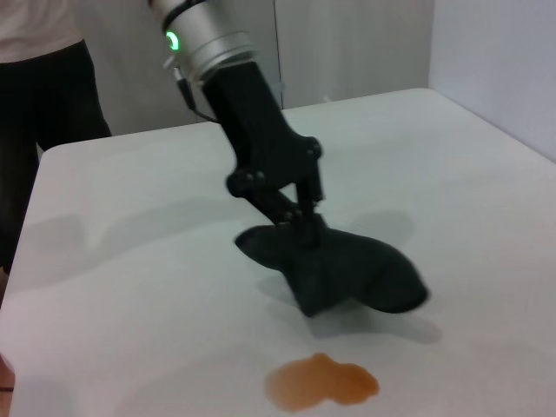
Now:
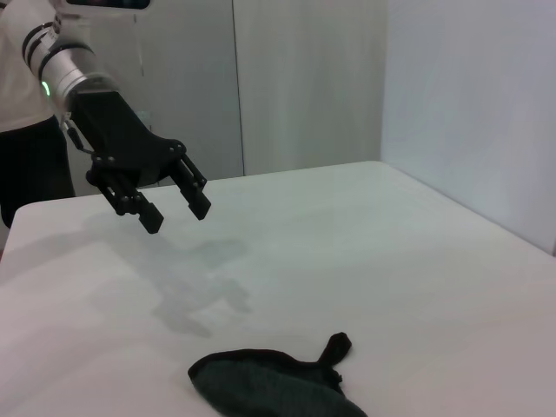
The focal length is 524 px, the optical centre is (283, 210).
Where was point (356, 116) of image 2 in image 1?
[403, 32]
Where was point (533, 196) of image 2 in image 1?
out of view
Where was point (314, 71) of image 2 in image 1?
out of view
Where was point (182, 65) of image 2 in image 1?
out of view
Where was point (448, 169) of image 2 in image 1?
[507, 101]
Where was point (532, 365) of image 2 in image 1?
out of view
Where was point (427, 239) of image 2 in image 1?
[480, 185]
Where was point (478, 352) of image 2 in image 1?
[534, 325]
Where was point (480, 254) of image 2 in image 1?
[541, 203]
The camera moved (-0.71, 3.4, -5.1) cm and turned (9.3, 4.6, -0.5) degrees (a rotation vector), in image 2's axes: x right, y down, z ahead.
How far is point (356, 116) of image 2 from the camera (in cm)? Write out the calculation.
In image 1: (403, 32)
Lens distortion: small
Corrected for the turn = (403, 32) rotated by (-9.3, -4.6, 0.5) degrees = (357, 125)
Disparity in y = 125 - 116 = 9 px, too small to triangulate
Estimated depth ≈ 126.7 cm
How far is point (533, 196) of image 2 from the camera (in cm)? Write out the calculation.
In image 1: out of view, so can't triangulate
Estimated depth ≈ 59.7 cm
